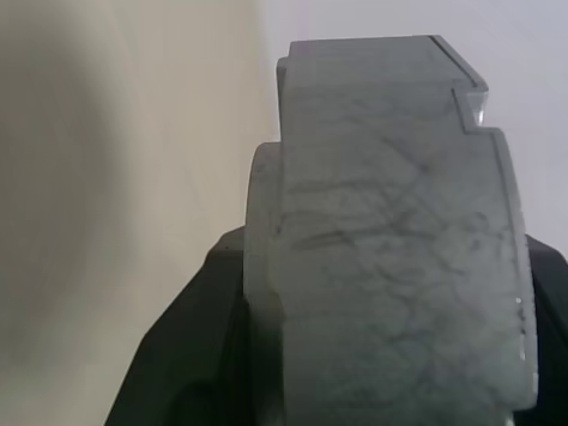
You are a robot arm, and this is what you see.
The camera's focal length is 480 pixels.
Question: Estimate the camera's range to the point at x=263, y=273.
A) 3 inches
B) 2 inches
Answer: A

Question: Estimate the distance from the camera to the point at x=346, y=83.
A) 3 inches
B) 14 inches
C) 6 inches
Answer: A

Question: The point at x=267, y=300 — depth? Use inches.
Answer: 3 inches

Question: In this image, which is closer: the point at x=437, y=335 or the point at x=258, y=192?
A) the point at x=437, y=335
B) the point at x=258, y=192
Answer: A

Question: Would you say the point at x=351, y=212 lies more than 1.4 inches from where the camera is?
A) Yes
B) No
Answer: A

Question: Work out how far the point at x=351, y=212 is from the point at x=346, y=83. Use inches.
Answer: 1 inch

